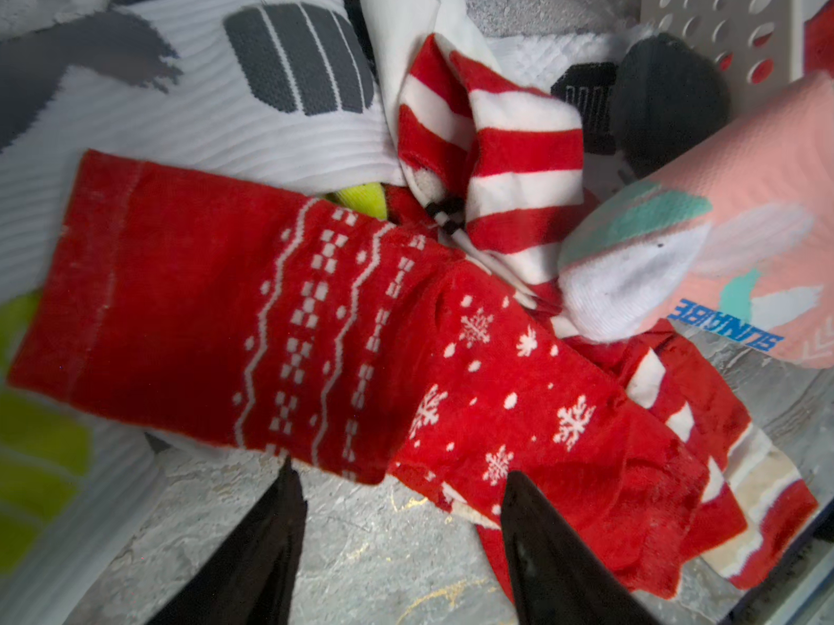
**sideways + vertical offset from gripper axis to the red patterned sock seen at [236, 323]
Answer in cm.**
Left: 5.4cm / up: 2.9cm.

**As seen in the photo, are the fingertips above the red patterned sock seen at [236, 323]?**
No.

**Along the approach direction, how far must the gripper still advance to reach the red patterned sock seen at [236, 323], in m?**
0.035m.

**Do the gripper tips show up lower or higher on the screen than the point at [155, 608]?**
Higher.

